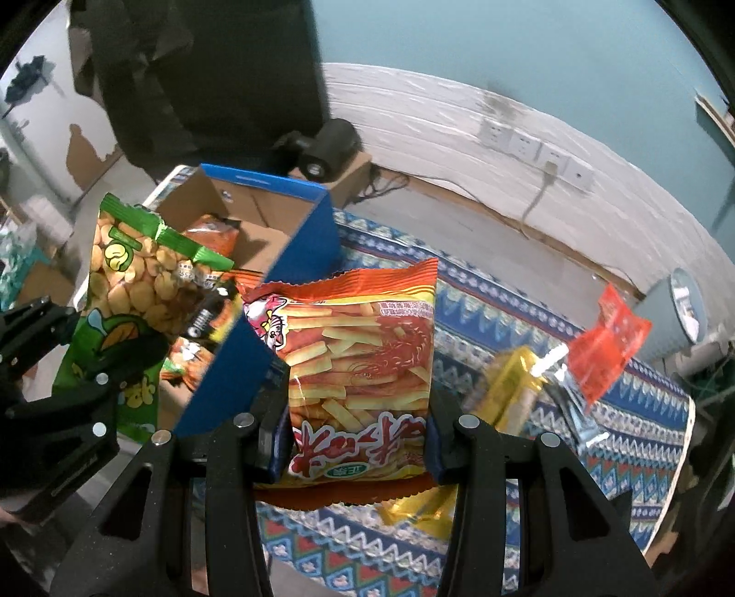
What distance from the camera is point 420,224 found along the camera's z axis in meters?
0.836

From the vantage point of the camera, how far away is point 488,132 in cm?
59.3

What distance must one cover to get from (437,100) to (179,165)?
0.670 m

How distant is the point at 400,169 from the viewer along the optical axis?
2.864ft

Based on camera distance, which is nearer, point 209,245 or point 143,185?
point 209,245

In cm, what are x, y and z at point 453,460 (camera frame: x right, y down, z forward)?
(2.7, 4.5, 6.6)

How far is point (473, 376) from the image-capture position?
0.914 feet

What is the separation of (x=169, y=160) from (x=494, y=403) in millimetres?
776

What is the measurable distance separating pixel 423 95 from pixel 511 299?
0.618 metres

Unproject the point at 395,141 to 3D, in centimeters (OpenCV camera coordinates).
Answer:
(12.2, -48.7, 78.2)

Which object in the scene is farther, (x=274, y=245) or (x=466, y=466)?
(x=274, y=245)

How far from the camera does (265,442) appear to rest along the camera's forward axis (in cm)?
7.1

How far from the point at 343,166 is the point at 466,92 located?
0.431 metres

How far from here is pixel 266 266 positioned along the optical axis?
366mm

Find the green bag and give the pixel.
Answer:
(133,285)

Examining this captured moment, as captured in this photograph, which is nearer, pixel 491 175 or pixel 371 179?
pixel 491 175

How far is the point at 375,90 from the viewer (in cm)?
65.0

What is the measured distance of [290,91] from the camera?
2.016 ft

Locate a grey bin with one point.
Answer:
(680, 312)

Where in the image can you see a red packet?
(607, 340)
